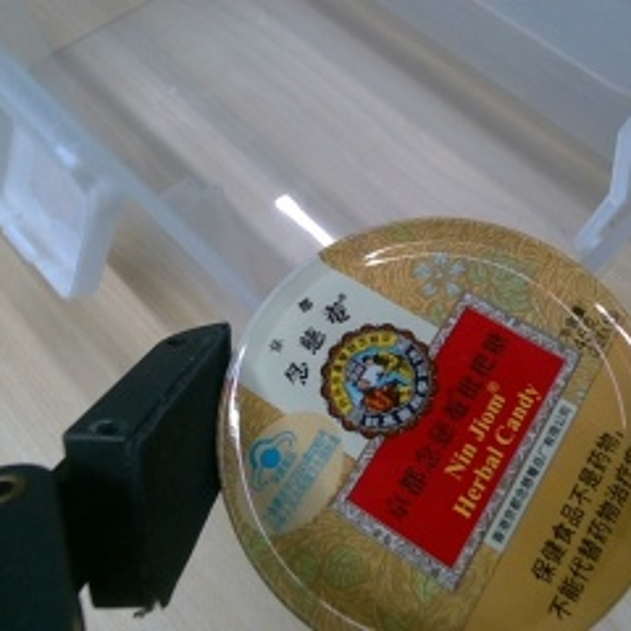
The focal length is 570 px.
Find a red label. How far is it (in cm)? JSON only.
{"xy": [427, 485], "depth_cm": 7.9}
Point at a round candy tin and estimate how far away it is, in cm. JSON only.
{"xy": [445, 437], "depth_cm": 8.1}
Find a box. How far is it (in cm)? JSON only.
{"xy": [295, 122], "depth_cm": 30.8}
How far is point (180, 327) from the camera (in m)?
0.254
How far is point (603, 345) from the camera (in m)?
0.084
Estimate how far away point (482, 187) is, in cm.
29.2
